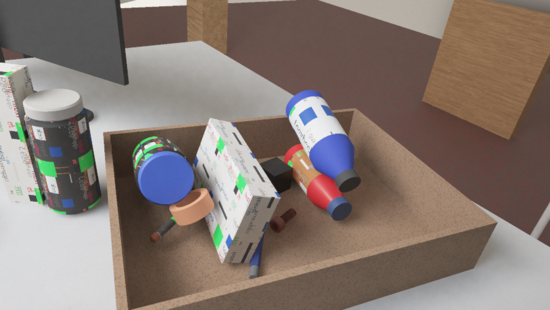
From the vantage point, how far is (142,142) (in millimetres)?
519

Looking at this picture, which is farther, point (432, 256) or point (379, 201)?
point (379, 201)

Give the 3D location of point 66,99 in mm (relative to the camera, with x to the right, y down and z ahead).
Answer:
(-232, -61, 434)

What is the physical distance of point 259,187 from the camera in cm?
41.1

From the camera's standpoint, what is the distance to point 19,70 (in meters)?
0.42

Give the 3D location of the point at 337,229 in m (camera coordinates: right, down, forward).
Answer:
(0.081, 0.098, 0.509)

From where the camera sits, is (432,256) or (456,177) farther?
(456,177)

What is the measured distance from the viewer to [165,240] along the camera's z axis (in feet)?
1.52

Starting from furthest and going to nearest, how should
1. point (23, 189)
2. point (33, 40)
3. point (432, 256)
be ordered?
point (33, 40)
point (23, 189)
point (432, 256)

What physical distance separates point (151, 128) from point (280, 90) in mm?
418

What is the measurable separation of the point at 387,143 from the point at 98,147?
455 millimetres

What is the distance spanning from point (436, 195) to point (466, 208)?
4.7cm

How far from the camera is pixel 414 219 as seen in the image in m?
0.54

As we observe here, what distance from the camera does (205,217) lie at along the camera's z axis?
487 mm

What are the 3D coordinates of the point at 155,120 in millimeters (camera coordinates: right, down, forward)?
(-221, -64, 721)

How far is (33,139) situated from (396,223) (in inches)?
18.04

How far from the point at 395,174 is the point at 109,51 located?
0.43 metres

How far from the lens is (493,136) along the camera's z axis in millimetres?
2571

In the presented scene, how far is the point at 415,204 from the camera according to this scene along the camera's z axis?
1.795 feet

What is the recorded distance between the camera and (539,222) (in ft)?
4.91

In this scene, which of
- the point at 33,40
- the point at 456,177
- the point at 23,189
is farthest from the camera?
the point at 456,177

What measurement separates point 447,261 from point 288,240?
0.607 feet

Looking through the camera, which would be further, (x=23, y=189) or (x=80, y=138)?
(x=23, y=189)
